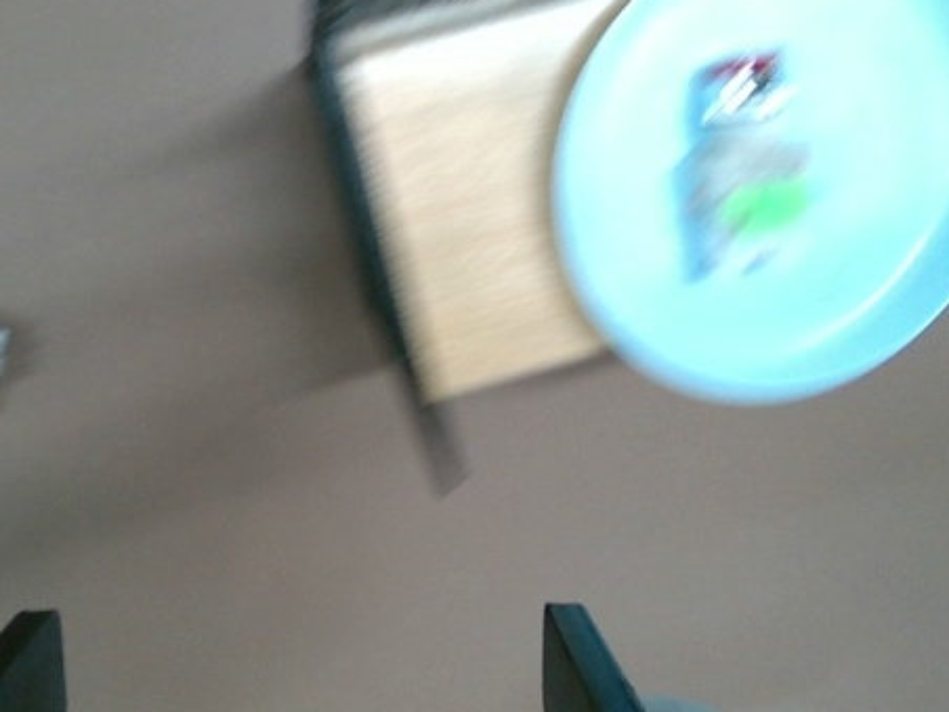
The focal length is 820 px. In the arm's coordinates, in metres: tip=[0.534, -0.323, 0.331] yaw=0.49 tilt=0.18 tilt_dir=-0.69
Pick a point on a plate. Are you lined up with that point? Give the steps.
Plate: pixel (891, 34)
Where the gripper would land: (303, 281)
Offset right in the picture ≈ 0.236 m
Offset up in the picture ≈ 0.126 m
Picture right, in the arm's axes = (cos(yaw), sin(yaw)) = (cos(0.49), sin(0.49)) = (0.882, 0.471)
Picture up, in the arm's axes = (-sin(yaw), cos(yaw)) = (-0.471, 0.882)
Move = offset right · picture right + offset up · picture up = 0.236 · (0.882, 0.471) + 0.126 · (-0.471, 0.882) = (0.149, 0.222) m
New position = tip + move = (0.534, -0.323) + (0.149, 0.222) = (0.683, -0.101) m
Distance to move = √(0.149² + 0.222²) = 0.267 m
Lined up (within 0.02 m)? 0.267 ≥ 0.02, so no
